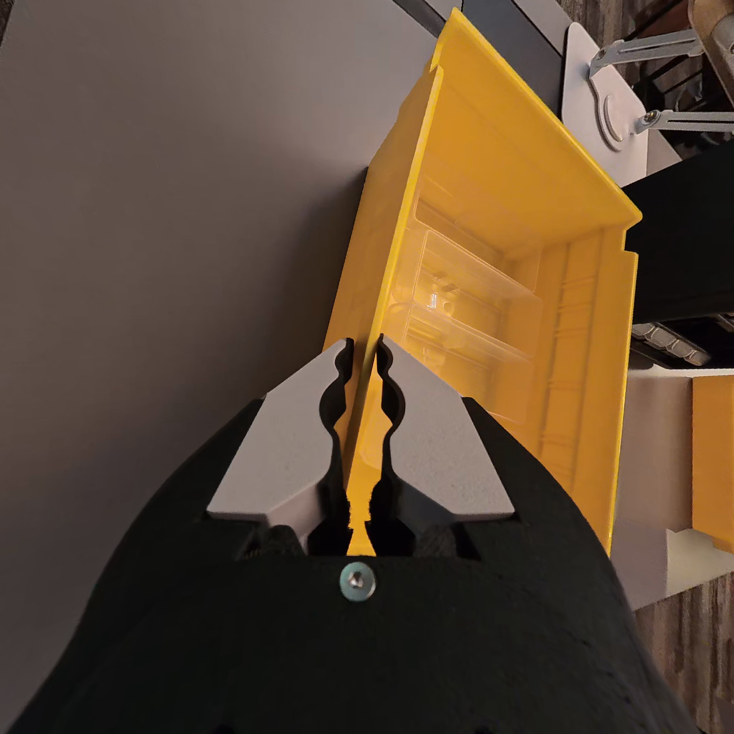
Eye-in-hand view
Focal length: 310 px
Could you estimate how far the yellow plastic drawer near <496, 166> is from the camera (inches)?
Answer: 9 in
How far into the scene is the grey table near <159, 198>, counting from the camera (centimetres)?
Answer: 18 cm
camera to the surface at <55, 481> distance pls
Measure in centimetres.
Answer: 15 cm
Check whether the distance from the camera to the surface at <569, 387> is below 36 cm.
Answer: yes
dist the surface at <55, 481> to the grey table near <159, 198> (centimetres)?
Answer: 16 cm
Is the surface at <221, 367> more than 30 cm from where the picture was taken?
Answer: no
